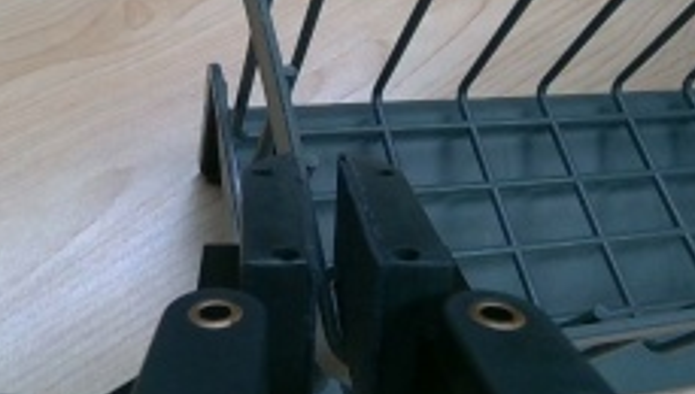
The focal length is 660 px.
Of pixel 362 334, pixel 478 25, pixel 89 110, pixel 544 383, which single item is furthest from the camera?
pixel 478 25

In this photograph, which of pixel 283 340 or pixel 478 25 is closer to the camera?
pixel 283 340

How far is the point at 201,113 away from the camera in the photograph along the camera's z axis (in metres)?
0.228

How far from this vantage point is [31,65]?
8.59 inches

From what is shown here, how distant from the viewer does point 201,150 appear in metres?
0.214

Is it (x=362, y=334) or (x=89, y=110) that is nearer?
(x=362, y=334)

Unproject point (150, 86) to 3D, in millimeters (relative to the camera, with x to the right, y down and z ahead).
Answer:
(-71, -40, 228)

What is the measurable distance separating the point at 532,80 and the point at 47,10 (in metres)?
0.194

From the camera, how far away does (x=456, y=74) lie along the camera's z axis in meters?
0.271

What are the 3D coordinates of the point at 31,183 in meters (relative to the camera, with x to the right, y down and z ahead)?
(-0.101, -0.004, 0.198)

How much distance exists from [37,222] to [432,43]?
169 millimetres

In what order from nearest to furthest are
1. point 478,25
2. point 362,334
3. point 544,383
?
point 544,383
point 362,334
point 478,25

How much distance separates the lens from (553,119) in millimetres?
229

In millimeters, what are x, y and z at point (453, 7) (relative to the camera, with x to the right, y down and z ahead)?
(44, -82, 289)

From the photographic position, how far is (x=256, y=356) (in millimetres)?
64

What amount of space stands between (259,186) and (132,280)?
115 mm

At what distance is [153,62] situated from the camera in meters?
0.233

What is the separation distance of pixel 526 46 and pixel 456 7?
0.034 metres

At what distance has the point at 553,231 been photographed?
0.213 m

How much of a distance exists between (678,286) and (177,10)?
0.195 meters

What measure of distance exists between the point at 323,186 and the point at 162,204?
0.174 feet

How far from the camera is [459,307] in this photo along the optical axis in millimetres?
76
